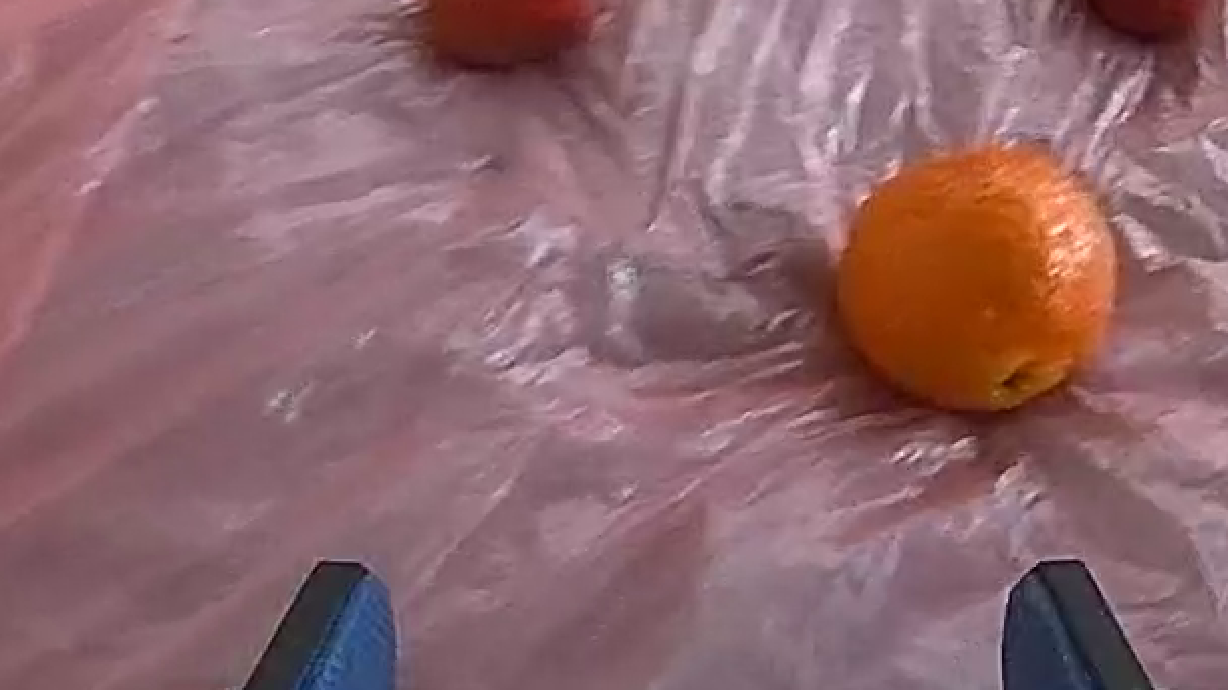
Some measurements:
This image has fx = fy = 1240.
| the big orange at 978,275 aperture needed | 4.5 cm. |
